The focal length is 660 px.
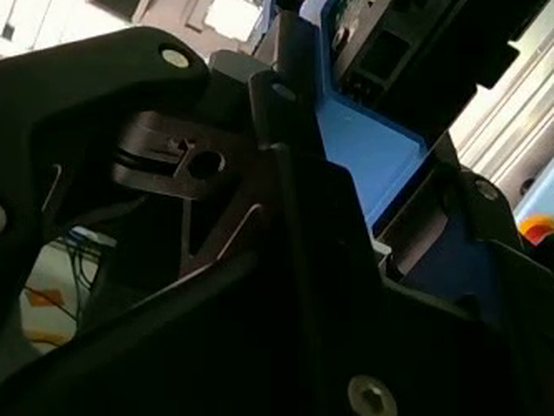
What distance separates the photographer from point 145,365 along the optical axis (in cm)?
6.7

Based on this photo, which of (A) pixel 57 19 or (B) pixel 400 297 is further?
(A) pixel 57 19

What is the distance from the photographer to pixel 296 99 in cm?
11.5

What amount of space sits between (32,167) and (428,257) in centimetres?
7.2

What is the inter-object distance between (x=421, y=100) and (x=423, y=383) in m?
0.06

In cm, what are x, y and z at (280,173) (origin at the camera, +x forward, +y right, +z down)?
(9.0, 0.0, -0.5)

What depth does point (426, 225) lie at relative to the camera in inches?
4.99

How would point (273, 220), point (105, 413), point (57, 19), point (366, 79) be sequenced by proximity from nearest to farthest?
1. point (105, 413)
2. point (273, 220)
3. point (366, 79)
4. point (57, 19)

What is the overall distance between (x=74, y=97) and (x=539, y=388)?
70mm

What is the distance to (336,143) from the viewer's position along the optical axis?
0.13m

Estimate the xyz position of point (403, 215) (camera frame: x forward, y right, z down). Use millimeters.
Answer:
(135, 26, 1)

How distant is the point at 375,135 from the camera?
129mm

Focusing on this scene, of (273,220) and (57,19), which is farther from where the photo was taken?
(57,19)

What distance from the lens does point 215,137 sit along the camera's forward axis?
0.11m

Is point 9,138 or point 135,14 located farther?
point 135,14

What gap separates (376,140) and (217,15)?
0.35 meters

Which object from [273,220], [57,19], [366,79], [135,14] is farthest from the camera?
[57,19]

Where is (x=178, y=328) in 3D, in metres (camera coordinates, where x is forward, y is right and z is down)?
(0.072, -0.010, 0.013)

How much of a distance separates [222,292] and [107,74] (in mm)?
39

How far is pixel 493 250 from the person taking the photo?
10.2 cm

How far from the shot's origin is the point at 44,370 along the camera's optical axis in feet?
0.21

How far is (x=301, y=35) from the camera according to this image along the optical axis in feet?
0.47
